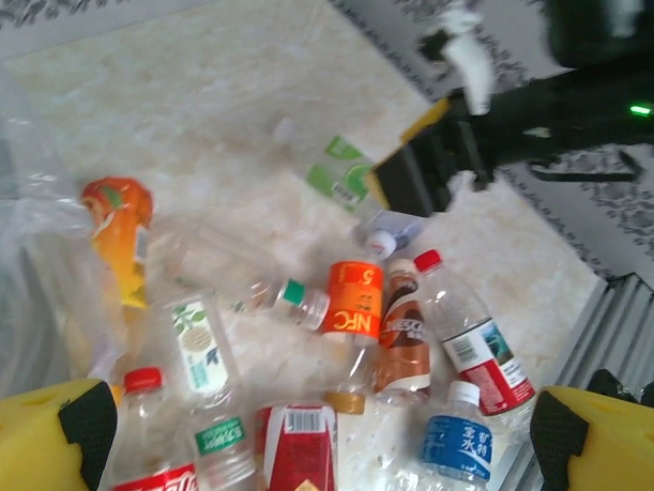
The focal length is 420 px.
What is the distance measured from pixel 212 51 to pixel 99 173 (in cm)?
24.7

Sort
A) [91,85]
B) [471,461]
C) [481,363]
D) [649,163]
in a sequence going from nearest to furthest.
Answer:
[471,461]
[481,363]
[91,85]
[649,163]

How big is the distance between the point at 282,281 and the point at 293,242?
86 millimetres

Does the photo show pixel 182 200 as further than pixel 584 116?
Yes

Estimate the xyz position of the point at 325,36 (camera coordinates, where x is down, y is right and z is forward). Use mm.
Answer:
(-336, -2, 679)

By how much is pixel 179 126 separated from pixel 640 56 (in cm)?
44.5

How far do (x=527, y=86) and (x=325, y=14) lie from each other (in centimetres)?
50.8

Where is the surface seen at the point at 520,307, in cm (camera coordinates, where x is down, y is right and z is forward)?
(8.5, 26.5, 57.6)

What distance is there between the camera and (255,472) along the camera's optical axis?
1.178 feet

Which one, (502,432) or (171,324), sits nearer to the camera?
(171,324)

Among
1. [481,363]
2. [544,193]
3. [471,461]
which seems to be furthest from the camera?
[544,193]

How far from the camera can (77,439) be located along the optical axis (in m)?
0.08

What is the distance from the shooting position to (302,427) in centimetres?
34.5

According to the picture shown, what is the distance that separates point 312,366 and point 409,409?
119 millimetres

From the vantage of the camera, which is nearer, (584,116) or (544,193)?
(584,116)

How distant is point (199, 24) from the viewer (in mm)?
591

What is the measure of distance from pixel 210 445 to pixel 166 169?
0.30 metres

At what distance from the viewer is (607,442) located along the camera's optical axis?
0.233 feet

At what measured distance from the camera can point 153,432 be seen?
1.184 feet

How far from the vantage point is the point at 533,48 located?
0.63m

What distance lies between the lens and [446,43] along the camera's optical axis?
0.970ft

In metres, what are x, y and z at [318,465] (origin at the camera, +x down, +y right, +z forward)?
(0.178, -0.007, 0.337)

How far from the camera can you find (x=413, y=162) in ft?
1.00
